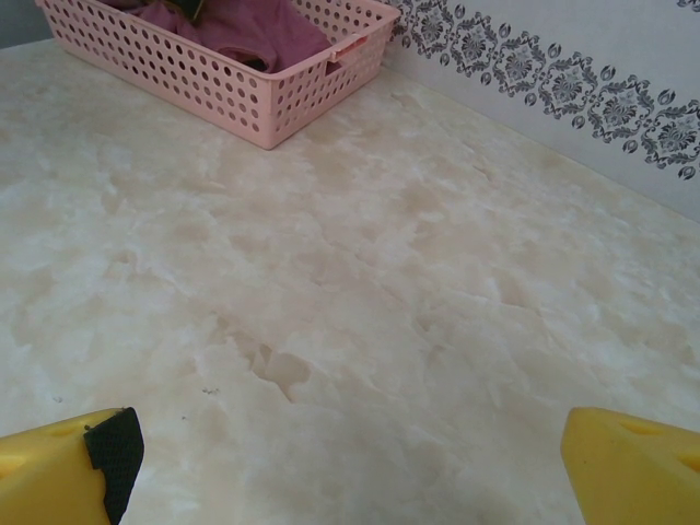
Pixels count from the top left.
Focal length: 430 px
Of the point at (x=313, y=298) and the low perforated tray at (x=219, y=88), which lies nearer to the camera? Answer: point at (x=313, y=298)
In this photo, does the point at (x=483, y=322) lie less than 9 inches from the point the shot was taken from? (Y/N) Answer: N
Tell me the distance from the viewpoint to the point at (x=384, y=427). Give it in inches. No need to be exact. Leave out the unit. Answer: 10
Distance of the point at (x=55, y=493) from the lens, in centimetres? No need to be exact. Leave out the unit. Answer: 7
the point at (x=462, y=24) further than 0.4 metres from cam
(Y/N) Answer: Y
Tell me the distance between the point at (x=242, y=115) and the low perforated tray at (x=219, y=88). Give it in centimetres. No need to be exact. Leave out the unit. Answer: 3
